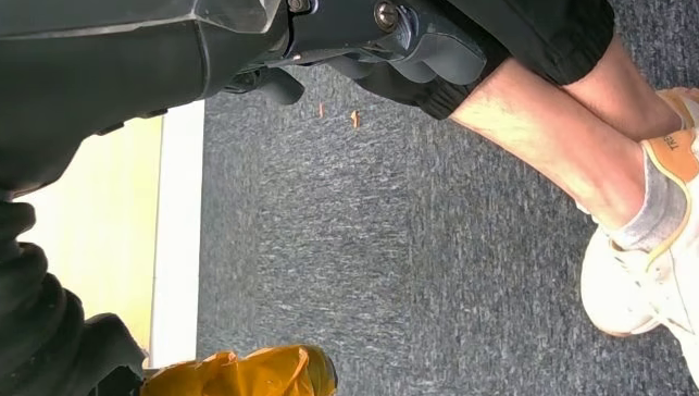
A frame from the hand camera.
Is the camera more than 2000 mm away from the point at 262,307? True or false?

False.

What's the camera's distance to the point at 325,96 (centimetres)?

Around 101.1 cm.

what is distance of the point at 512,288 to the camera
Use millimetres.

That's 646 mm.

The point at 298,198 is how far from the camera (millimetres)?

The point at 298,198 sits about 1055 mm away.

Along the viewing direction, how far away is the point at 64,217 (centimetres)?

Close to 130.3 cm.

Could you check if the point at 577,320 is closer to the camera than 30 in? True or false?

True.

